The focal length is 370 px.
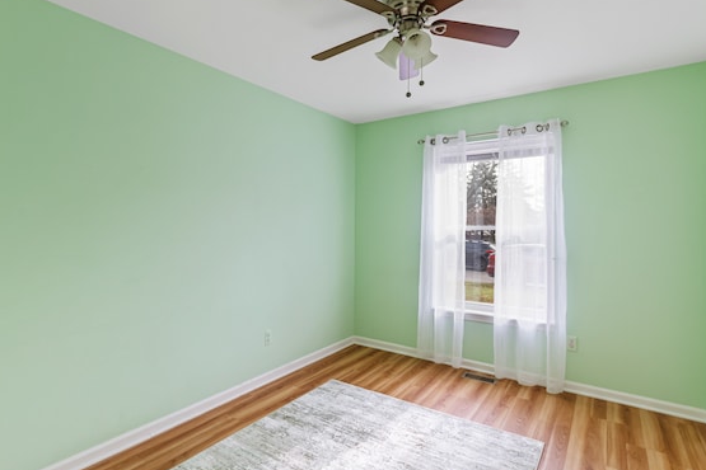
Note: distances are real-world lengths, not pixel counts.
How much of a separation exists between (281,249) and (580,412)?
2697mm

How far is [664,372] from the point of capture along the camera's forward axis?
2779mm

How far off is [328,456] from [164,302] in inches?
56.9

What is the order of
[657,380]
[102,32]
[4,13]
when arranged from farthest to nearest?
[657,380] → [102,32] → [4,13]

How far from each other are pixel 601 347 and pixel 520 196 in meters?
1.37

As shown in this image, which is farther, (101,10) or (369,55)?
(369,55)

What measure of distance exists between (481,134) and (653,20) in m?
1.48

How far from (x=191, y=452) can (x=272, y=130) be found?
2.50 metres

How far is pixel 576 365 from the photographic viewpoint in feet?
10.2

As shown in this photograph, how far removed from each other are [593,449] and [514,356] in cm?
107

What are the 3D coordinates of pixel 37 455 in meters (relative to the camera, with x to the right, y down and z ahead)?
(-1.66, 1.16, 1.89)

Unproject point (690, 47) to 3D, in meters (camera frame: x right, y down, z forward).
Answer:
(2.18, -1.22, 2.43)

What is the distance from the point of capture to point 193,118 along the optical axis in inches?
103

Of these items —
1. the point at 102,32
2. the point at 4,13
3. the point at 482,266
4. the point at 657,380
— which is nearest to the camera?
the point at 4,13

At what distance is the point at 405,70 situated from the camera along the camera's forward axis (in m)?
2.73

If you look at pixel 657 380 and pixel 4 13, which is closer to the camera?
pixel 4 13

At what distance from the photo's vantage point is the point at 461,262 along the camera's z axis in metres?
3.59

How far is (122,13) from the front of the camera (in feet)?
6.63

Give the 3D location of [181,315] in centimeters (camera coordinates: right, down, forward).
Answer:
(-121, 57, 255)

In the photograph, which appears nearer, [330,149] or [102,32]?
[102,32]

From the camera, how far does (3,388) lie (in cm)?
178

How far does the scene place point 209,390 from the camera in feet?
9.02

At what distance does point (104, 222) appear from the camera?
7.04 ft
